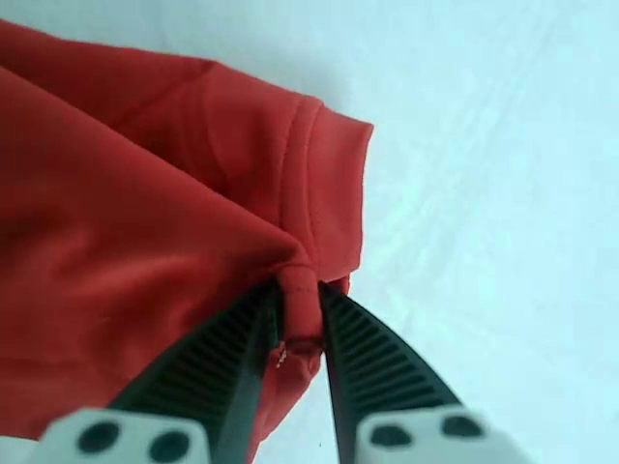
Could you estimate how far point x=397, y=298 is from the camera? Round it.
I'd say 18cm.
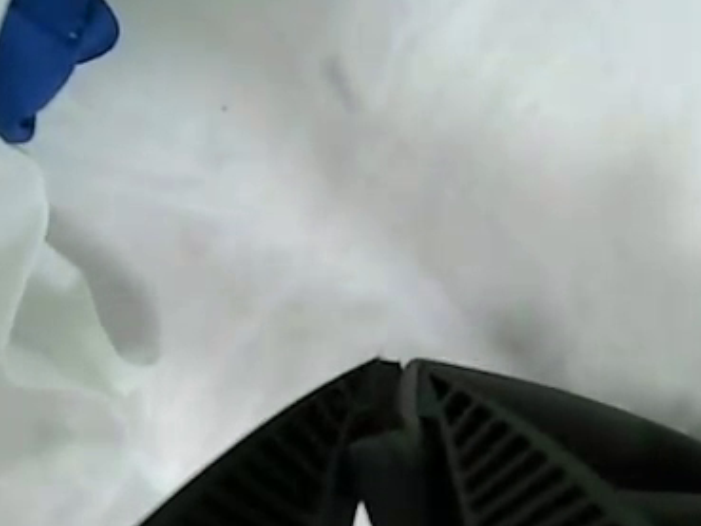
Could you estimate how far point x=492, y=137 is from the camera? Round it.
I'd say 16cm.
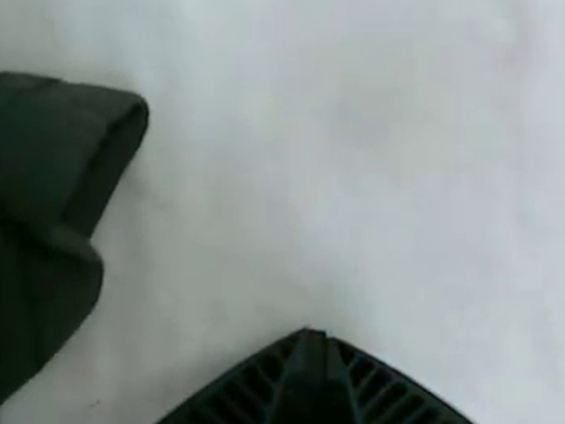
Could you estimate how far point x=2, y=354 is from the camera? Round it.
I'd say 11cm.
